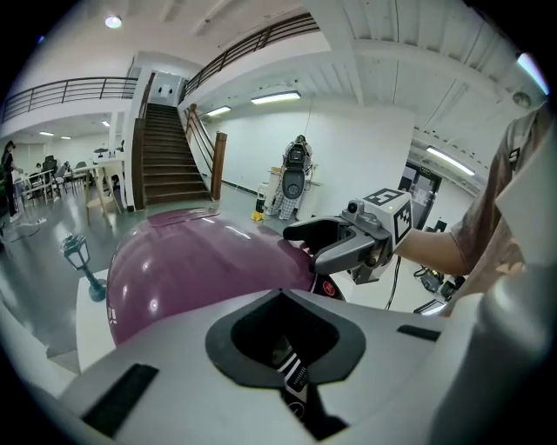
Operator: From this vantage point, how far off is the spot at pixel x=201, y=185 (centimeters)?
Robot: Roughly 245.9 cm.
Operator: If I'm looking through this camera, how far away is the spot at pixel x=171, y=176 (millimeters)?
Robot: 2059 mm.
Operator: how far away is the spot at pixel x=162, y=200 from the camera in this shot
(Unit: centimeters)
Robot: 180.1 cm or so.
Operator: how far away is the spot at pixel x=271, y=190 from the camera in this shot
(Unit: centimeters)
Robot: 258.2 cm, roughly.
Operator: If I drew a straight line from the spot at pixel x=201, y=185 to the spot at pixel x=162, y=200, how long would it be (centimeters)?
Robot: Looks like 86.0 cm.
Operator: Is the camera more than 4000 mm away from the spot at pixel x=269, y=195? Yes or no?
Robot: no
